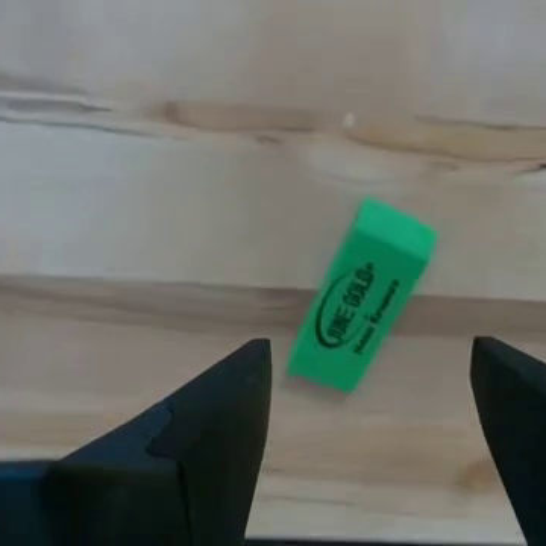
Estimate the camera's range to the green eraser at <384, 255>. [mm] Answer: Roughly 116 millimeters from the viewpoint.
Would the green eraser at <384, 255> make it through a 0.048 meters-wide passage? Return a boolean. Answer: True
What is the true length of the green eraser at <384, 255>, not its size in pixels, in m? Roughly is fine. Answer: I make the green eraser at <384, 255> about 0.05 meters.
